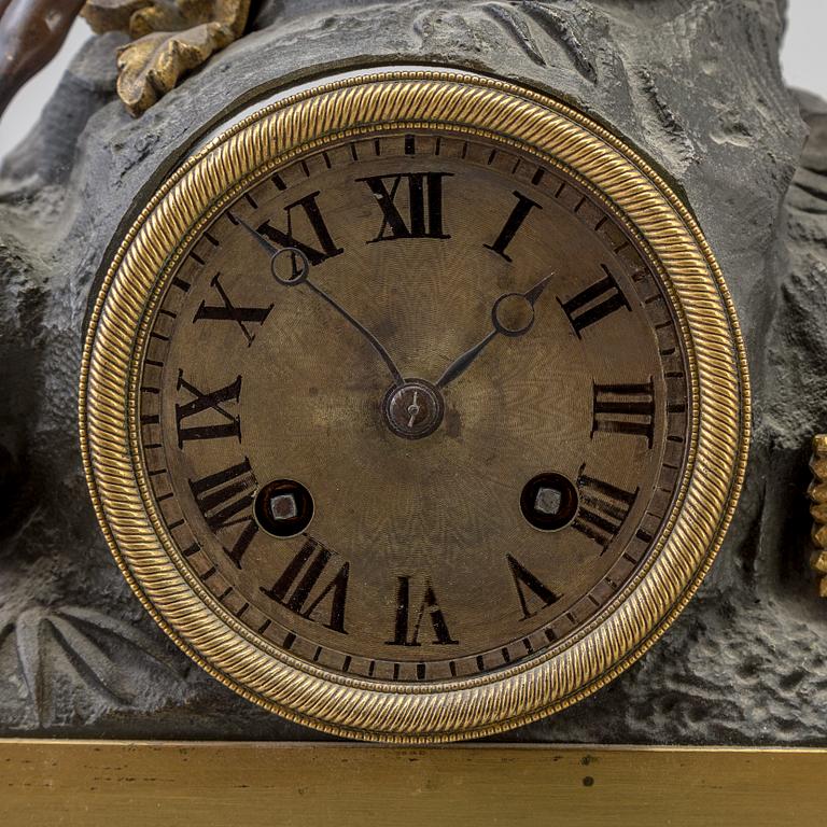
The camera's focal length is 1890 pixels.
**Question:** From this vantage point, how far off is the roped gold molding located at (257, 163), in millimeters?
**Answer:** around 279 mm

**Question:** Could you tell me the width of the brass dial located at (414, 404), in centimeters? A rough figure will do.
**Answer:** around 10 cm

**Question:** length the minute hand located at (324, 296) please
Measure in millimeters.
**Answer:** around 35 mm

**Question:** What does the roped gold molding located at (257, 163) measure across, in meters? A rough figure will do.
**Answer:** around 0.10 m

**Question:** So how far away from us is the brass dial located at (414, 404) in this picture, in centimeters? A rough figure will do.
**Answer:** around 29 cm

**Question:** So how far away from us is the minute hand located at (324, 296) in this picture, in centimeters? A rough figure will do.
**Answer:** around 29 cm

